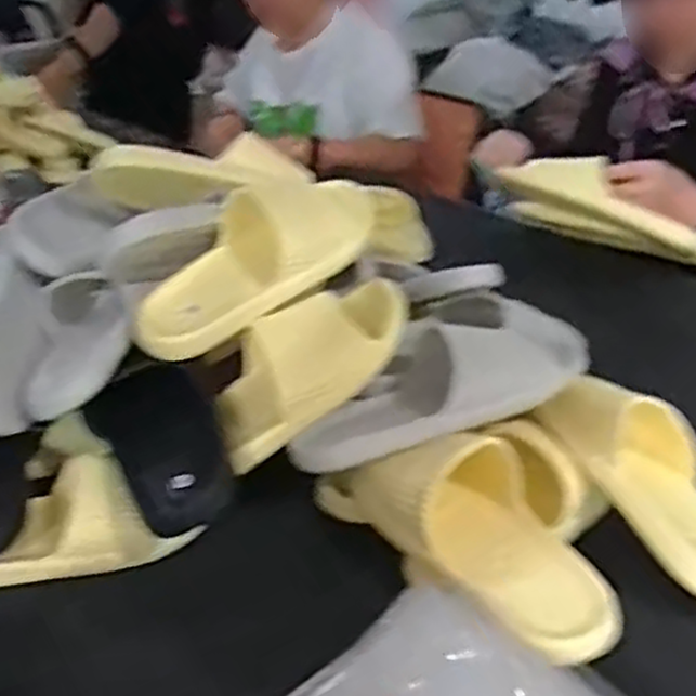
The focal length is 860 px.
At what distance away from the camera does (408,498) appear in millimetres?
663

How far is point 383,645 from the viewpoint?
0.565 m

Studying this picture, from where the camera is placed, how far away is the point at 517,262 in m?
1.268

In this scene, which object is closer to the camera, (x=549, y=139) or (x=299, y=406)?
(x=299, y=406)

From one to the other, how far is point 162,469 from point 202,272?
0.590ft

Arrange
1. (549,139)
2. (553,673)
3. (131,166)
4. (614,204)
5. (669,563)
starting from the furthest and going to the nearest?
(549,139) > (614,204) > (131,166) > (669,563) > (553,673)

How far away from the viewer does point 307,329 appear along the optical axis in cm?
72.5

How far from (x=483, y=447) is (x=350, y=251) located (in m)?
0.228

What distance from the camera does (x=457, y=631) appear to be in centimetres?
56.6

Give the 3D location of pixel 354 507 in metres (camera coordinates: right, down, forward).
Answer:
(0.006, 0.136, 0.731)

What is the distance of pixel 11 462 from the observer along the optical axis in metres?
0.804

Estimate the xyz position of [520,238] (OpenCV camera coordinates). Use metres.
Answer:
(0.254, -0.161, 1.270)

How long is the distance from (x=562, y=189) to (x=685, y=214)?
7.82 inches

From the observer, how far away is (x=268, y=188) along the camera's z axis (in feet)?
2.622

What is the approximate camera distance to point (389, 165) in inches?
69.62

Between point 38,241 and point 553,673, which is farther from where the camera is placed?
point 38,241

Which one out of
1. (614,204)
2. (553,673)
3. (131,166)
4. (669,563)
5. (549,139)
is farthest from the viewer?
(549,139)

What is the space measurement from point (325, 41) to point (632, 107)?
70.7 cm

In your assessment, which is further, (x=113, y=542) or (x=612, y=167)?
(x=612, y=167)

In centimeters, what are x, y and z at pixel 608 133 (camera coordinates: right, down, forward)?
(41.1, -33.8, 135.8)

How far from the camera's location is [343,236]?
0.802 meters

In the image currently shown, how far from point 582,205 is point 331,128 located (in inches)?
36.80

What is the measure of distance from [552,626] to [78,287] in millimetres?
528
